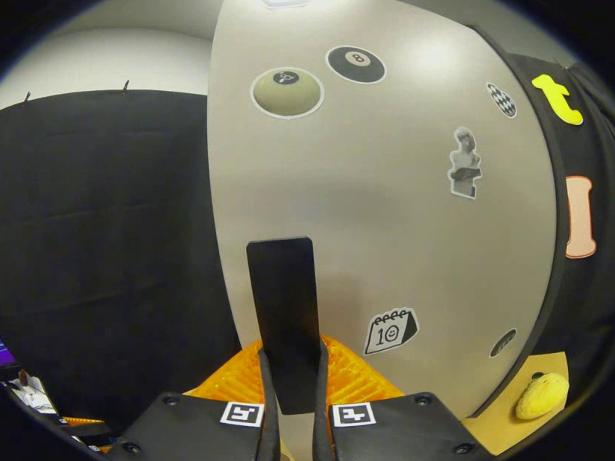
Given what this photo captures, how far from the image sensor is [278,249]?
104mm

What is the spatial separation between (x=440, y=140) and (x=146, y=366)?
71.6cm

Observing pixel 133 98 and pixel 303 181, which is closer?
pixel 303 181

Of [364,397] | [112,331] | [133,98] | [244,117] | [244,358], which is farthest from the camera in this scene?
[133,98]

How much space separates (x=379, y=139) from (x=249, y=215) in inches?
3.72

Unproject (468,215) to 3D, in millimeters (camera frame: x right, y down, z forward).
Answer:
(113, -13, 140)

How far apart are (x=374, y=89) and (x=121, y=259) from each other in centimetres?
60.3

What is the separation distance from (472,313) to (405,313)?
63 millimetres

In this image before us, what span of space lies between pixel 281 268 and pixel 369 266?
6.1 centimetres

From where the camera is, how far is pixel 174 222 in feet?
1.789

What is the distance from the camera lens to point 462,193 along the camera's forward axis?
0.139m

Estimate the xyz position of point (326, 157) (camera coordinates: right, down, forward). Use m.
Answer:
(0.011, -0.049, 0.134)

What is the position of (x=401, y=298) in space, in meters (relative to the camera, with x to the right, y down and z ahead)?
(0.062, 0.050, 0.142)

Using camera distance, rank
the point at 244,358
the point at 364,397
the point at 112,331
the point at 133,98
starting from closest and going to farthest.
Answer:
the point at 364,397 < the point at 244,358 < the point at 112,331 < the point at 133,98

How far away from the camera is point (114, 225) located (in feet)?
1.434

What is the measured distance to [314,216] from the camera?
0.446ft

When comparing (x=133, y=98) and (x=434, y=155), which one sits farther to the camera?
(x=133, y=98)

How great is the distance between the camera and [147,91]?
500 mm

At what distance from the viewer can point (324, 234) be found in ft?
0.449

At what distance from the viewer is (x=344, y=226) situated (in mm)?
137

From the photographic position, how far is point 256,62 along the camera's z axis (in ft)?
0.417

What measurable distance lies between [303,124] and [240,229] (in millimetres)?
81

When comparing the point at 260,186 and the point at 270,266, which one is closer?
the point at 270,266
